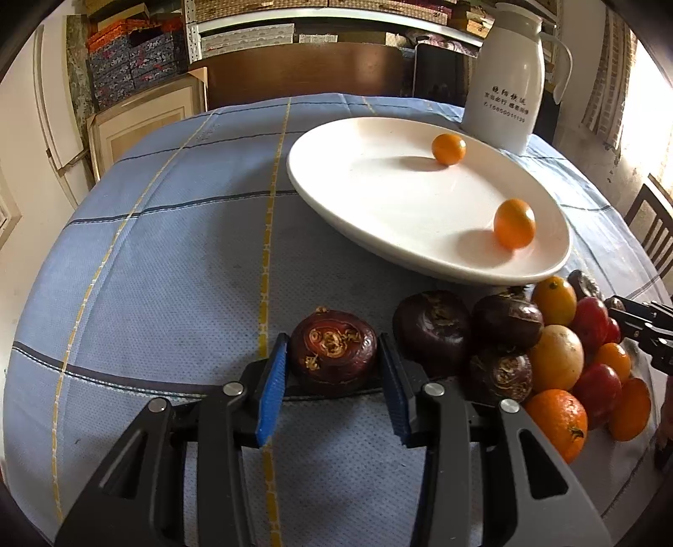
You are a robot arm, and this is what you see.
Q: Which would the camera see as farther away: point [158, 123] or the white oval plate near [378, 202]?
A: point [158, 123]
